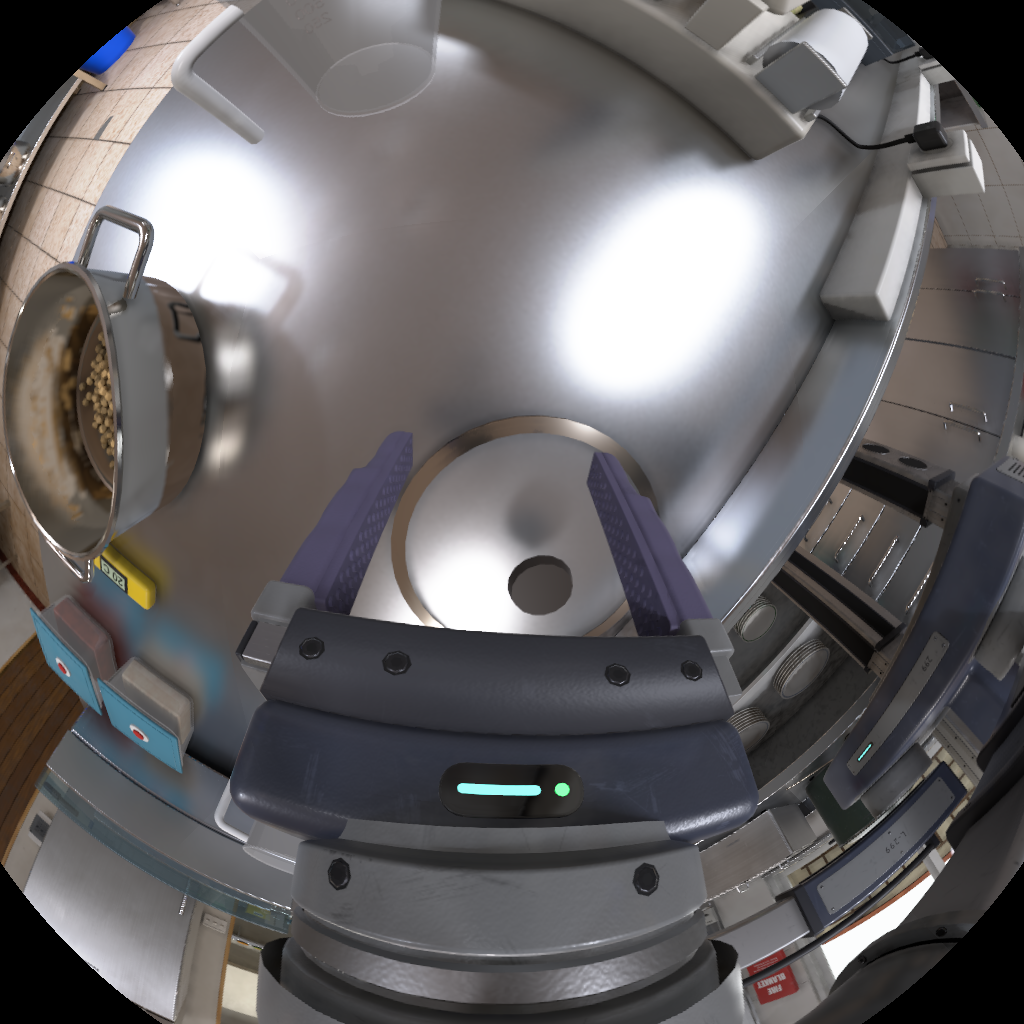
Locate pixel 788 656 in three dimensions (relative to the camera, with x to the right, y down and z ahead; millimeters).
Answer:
(985, 515, 1008)

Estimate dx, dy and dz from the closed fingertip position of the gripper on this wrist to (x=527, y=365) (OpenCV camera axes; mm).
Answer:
(14, -70, 61)

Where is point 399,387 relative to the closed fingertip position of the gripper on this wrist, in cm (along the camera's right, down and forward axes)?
(-6.8, -5.5, 5.8)

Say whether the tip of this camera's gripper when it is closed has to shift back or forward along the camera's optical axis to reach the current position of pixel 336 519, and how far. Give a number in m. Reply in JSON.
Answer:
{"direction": "back", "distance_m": 0.067}

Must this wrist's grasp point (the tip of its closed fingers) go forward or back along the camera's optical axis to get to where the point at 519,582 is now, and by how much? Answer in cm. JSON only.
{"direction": "forward", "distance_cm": 6.4}

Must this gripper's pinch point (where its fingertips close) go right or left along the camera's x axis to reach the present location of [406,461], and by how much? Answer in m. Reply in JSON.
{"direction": "left", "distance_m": 0.040}

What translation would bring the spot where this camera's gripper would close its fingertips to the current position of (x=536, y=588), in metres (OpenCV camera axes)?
(0.020, 0.073, 0.067)

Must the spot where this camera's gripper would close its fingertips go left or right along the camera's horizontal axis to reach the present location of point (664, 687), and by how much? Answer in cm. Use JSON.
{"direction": "right", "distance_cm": 3.1}

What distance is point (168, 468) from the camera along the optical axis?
175 millimetres

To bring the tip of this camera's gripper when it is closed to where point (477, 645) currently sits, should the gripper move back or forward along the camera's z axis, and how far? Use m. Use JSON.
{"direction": "back", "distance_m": 0.106}

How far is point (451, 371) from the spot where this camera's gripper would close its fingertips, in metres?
0.093

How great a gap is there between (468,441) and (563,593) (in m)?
0.116

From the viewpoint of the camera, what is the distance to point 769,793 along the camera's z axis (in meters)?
0.705

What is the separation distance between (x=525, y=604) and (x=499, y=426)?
11.6cm

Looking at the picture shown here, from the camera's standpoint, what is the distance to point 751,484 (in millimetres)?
261

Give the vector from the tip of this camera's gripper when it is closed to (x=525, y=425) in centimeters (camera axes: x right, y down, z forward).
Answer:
(1.3, -3.1, 7.1)

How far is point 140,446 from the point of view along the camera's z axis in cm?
13.8

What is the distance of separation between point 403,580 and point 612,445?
0.181m

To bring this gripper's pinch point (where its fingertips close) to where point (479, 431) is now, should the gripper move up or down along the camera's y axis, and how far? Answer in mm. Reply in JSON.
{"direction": "up", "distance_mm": 27}

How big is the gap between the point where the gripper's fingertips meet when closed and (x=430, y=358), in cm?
10.2
